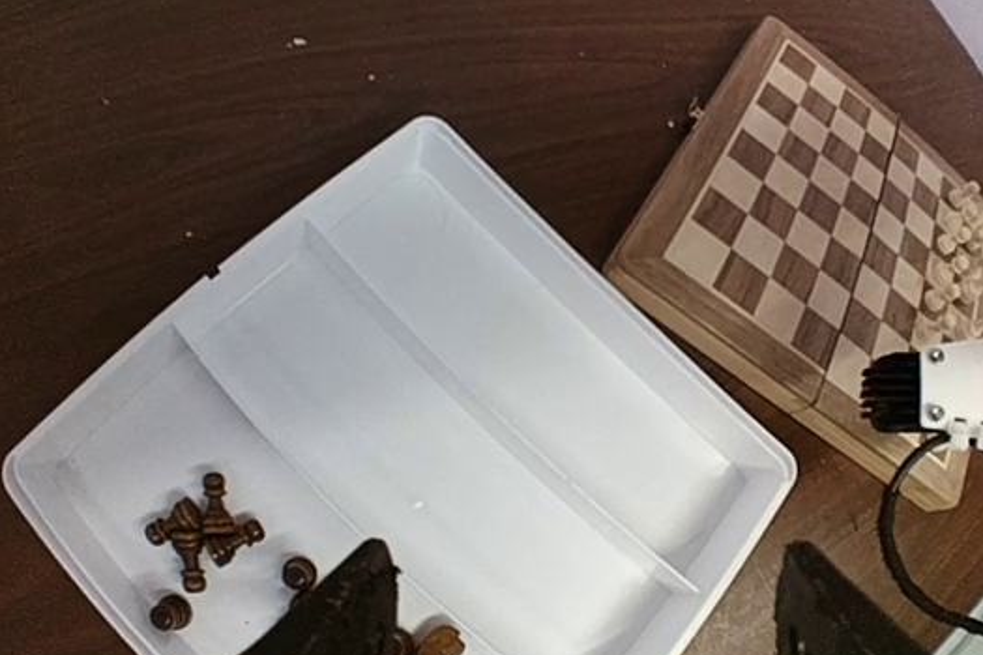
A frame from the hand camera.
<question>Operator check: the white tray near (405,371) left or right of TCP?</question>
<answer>left</answer>
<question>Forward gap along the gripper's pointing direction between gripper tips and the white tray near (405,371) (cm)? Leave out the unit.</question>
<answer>18.1</answer>
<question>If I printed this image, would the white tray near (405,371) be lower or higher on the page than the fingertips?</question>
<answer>higher</answer>
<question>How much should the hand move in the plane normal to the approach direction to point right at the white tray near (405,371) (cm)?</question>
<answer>left 8.9; down 8.8</answer>
